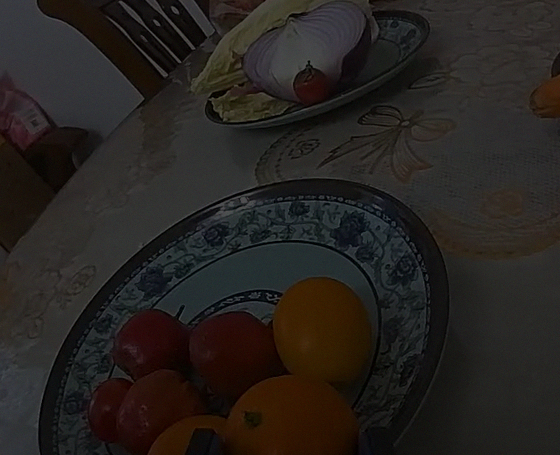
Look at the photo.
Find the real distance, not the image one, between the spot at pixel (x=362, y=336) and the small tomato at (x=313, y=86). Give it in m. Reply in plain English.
They're about 0.185 meters apart.
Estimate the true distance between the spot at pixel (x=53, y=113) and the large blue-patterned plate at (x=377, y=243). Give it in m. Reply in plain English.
Around 1.742 meters.
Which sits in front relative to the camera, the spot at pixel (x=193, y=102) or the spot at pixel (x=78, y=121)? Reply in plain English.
The spot at pixel (x=193, y=102) is the nearer one.
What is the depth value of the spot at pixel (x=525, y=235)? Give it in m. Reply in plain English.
Depth: 0.185 meters.
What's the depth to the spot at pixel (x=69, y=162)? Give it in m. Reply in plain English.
Roughly 1.662 meters.
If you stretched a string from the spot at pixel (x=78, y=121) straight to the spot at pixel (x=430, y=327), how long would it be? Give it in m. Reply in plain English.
The distance is about 1.740 meters.
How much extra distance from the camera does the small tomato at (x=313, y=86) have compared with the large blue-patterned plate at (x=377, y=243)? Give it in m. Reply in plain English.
My estimate is 0.094 meters.
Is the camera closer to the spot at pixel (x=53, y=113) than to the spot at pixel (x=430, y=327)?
no
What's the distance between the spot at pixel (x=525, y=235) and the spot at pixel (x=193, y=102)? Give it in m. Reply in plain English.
Around 0.364 meters, point to point.
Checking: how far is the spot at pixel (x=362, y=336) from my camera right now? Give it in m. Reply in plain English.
I'd estimate 0.152 meters.
